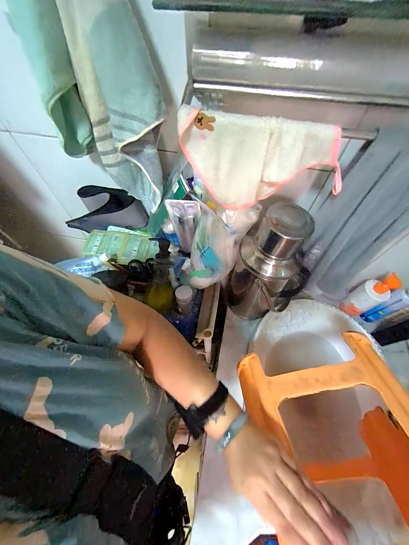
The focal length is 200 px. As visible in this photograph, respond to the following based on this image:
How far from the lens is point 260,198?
0.39 meters

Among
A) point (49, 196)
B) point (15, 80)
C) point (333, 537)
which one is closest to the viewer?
point (333, 537)

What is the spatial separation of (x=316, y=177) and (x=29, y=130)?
68.1cm

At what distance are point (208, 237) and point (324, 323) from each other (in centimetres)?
53.2

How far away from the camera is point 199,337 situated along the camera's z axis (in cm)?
63.5

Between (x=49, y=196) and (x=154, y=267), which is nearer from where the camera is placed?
(x=154, y=267)

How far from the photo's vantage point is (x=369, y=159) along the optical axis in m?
0.30

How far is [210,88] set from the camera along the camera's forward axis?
0.32 metres

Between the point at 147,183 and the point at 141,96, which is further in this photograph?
the point at 147,183

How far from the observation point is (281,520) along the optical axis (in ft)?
0.76

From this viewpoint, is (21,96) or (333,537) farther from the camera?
(21,96)

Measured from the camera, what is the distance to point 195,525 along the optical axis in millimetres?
465

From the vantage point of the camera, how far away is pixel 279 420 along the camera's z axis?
0.33 meters

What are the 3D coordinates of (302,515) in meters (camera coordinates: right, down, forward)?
(0.109, 0.270, 0.226)

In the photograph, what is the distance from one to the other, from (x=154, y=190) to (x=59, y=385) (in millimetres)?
374

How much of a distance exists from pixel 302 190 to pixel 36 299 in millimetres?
531

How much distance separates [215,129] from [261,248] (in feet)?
0.81

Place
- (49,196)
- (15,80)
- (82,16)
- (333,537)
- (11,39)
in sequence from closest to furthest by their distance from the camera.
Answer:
(333,537) < (82,16) < (11,39) < (15,80) < (49,196)

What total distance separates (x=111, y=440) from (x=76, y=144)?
0.52 metres

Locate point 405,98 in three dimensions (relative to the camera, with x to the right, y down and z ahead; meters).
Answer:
(0.280, -0.243, 0.283)

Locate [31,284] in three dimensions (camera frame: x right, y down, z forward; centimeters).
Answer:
(-16.1, 1.1, 18.9)

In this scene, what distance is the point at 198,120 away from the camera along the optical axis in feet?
0.95

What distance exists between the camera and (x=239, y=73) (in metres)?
0.29
